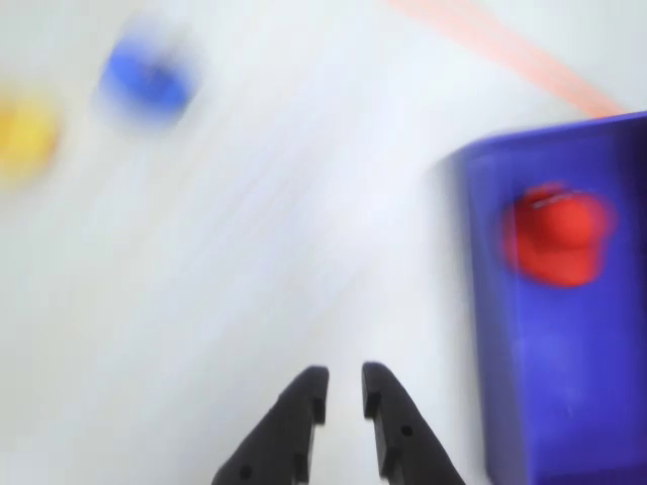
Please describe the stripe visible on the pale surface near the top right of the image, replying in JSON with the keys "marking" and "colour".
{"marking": "stripe", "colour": "pinkish-orange"}
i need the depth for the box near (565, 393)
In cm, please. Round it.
Approximately 22 centimetres
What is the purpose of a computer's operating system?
An operating system manages a computer's hardware and provides services for its programs.
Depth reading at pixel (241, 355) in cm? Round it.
Approximately 24 centimetres
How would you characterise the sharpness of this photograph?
Noticeably blurred
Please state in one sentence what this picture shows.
The picture shows a pale surface with a blue container holding a rounded red object, small blurry blue and yellow objects at the upper left, and two black gripper fingers at the bottom.
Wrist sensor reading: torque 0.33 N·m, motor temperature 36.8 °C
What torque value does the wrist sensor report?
0.33 N·m
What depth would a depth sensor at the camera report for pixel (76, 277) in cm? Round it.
Approximately 25 centimetres
